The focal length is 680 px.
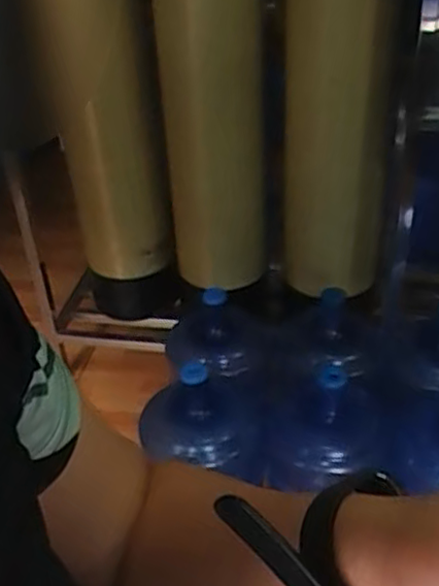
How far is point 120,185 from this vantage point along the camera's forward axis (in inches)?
70.25

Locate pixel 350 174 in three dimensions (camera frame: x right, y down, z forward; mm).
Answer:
(294, -266, 1517)

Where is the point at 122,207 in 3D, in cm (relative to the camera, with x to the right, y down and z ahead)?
(-25.5, -22.5, 179.4)

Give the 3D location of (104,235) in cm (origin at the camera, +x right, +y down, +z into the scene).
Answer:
(-30.7, -15.5, 183.2)

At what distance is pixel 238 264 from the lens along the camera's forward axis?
182.9 centimetres

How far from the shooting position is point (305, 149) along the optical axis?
162.8 cm

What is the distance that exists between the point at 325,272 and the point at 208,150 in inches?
16.56

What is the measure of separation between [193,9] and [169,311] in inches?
34.02

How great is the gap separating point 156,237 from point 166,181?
15.6 centimetres

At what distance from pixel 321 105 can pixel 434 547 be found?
1426mm

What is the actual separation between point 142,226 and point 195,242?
5.71 inches

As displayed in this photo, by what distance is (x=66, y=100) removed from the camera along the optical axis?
67.65 inches

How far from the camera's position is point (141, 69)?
1.60 metres

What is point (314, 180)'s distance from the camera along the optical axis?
1.62m

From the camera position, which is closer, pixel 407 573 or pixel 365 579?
pixel 407 573

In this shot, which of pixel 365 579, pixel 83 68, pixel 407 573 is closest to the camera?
pixel 407 573

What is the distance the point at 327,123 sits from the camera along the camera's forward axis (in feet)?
5.01

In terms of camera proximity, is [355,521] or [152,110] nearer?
[355,521]

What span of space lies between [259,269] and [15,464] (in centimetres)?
161.9

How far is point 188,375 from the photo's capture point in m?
1.32

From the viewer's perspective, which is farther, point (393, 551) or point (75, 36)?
point (75, 36)

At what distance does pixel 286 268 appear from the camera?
1.80 metres

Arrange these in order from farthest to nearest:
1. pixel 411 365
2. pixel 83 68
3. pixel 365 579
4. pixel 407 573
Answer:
pixel 83 68, pixel 411 365, pixel 365 579, pixel 407 573
